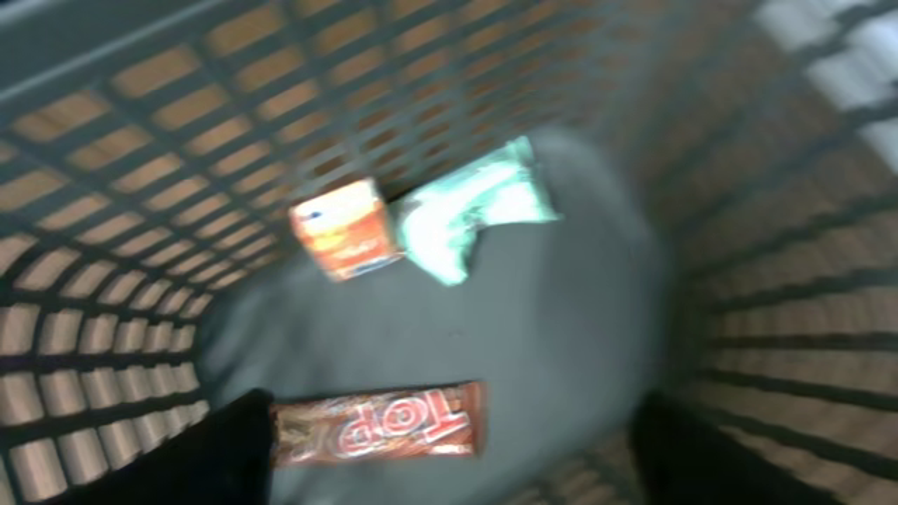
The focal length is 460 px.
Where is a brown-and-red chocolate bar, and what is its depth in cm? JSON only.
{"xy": [380, 424], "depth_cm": 31.9}
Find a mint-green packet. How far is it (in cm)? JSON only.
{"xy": [470, 211], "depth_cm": 33.0}
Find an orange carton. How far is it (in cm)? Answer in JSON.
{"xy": [340, 232], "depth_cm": 29.6}
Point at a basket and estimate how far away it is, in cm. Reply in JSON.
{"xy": [114, 211], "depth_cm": 22.0}
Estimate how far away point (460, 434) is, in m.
0.316
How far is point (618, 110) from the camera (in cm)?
32.0
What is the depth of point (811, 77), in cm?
20.0
